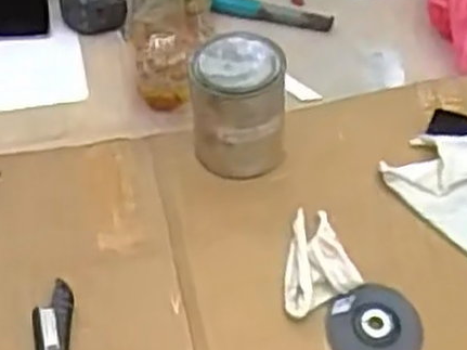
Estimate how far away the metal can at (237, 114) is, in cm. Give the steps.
Edge pixels: (237, 31), (237, 179)
True size ≈ 16.6 cm
Size in pixels = 179 - 31 = 148 px
Focal length ≈ 850 px
Distance = focal length × true size / size in pixels = 850 × 16.6 / 148 = 95.3 cm
